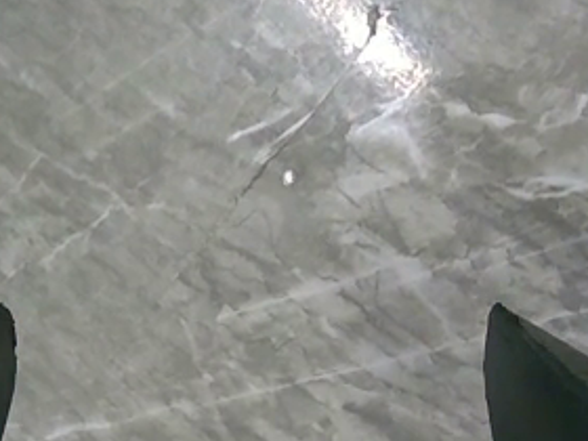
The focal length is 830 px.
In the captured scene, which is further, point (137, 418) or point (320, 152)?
point (137, 418)

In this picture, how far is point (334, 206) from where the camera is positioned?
249 millimetres

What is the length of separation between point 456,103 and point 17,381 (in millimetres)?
221

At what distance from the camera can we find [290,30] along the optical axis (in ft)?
0.780

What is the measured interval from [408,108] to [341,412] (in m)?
0.104

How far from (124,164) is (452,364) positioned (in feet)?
0.414

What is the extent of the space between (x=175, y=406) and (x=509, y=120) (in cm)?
16.3

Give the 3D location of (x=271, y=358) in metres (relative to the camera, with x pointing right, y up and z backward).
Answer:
(-0.008, -0.046, -0.277)

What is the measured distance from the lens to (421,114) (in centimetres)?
22.8

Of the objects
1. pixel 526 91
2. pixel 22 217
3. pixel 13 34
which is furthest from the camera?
pixel 22 217

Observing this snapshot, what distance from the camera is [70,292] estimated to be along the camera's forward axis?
31.1 cm

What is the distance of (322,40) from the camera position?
0.769 ft

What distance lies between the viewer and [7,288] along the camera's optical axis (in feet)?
1.072

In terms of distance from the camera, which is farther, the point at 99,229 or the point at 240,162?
the point at 99,229

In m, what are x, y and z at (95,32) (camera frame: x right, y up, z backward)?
(-0.065, 0.062, -0.269)

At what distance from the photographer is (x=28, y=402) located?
13.48 inches

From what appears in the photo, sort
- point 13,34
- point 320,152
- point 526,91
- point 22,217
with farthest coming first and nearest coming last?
point 22,217 → point 13,34 → point 320,152 → point 526,91

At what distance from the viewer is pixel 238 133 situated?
256 mm

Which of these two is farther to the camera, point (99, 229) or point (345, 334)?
point (99, 229)

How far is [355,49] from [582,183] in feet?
0.232

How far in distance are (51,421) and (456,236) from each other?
0.197m

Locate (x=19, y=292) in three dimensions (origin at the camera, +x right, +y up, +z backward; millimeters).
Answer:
(-109, -29, -324)

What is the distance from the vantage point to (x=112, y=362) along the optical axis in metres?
0.312
